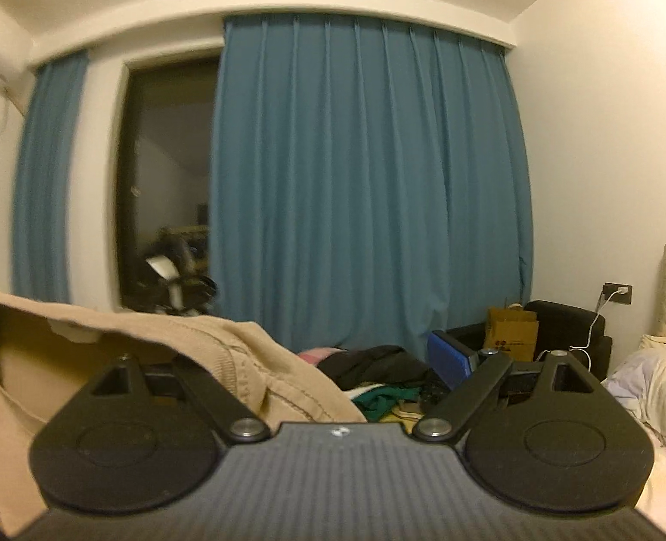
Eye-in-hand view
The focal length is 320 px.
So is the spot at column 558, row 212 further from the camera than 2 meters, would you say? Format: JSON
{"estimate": false}
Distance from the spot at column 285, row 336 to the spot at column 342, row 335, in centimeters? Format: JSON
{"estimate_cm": 28.6}
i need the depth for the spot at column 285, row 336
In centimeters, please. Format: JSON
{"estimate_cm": 150.0}
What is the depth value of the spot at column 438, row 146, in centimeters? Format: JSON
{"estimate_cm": 156.1}
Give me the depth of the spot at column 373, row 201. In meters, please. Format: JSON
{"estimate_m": 1.544}
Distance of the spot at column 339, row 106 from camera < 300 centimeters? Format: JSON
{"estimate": true}
